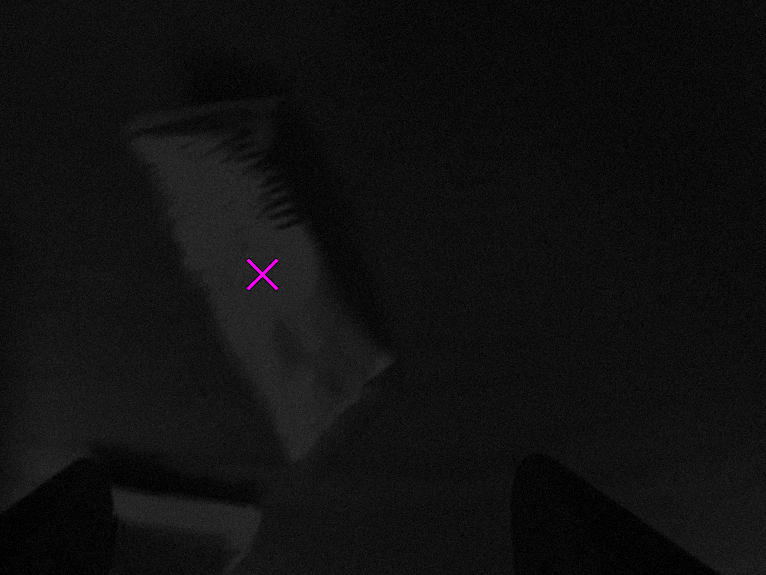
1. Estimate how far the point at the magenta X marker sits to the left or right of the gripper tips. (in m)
left by 0.012 m
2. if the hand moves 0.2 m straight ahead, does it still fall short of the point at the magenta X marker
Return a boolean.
false
